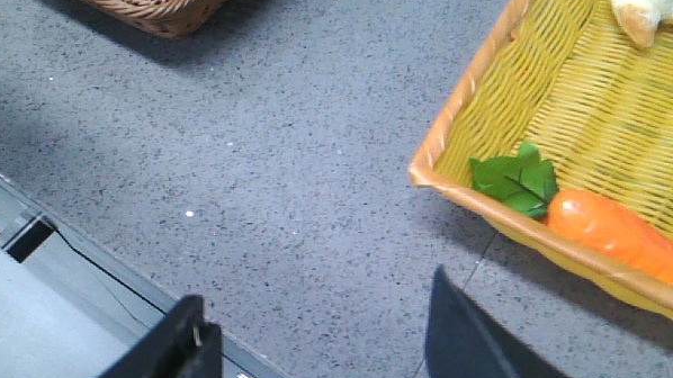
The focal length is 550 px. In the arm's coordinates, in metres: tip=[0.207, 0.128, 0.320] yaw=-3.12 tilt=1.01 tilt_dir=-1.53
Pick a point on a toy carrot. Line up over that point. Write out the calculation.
Toy carrot: at (612, 232)
Going straight down, the gripper lands: below the picture
Offset right in the picture ~ 0.155 m
Offset up in the picture ~ 0.116 m
Picture right, in the arm's axes = (cos(yaw), sin(yaw)) = (cos(-3.12), sin(-3.12)) = (-1.000, -0.022)
Picture up, in the arm's axes = (-sin(yaw), cos(yaw)) = (0.022, -1.000)
Move = offset right * picture right + offset up * picture up = 0.155 * (-1.000, -0.022) + 0.116 * (0.022, -1.000) = (-0.152, -0.119) m
New position = tip + move = (0.207, 0.128) + (-0.152, -0.119) = (0.055, 0.009) m
Length of the move = sqrt((-0.152)**2 + (-0.119)**2) = 0.193 m
Lined up before moving (within 0.02 m)? 0.193 >= 0.02, so no
